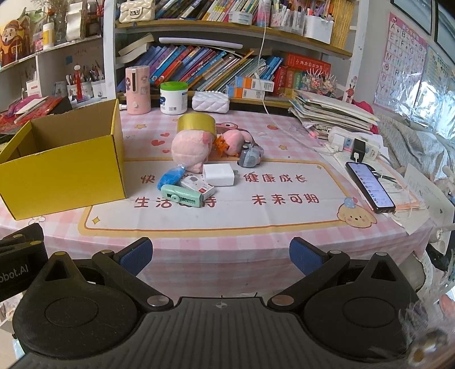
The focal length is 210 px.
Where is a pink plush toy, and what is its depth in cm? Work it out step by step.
Position in the image: (192, 145)
Edges: (172, 142), (208, 154)
Size in pixels = sqrt((208 - 172)^2 + (154 - 142)^2) = 38 px
Physical size ≈ 7.1 cm
Distance = focal length * physical size / size in pixels = 210 * 7.1 / 38 = 39.2 cm
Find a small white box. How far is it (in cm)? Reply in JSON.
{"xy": [193, 182], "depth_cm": 35.7}
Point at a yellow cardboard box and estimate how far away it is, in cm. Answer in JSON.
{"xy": [64, 162], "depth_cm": 24.1}
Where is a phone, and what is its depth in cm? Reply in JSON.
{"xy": [380, 200], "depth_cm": 36.0}
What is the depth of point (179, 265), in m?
0.285
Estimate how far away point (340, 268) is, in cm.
7.0
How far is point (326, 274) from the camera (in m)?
0.068
